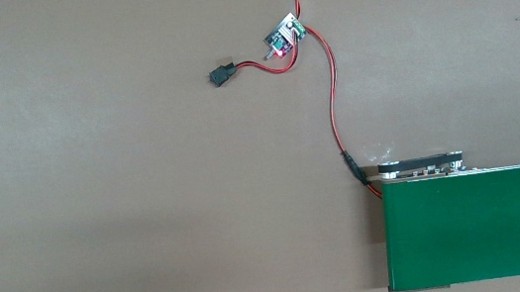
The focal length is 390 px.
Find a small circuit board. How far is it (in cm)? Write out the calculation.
Location: (281, 43)
Edges: (265, 56), (299, 21)
Span in pixels = sqrt((299 - 265)**2 + (56 - 21)**2) = 49 px
Physical span ~ 6.4 cm
Depth = focal length * physical span / span in pixels = 390 * 6.4 / 49 = 50.9 cm
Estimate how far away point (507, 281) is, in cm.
59.3
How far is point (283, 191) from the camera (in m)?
0.568
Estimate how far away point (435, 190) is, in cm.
49.7
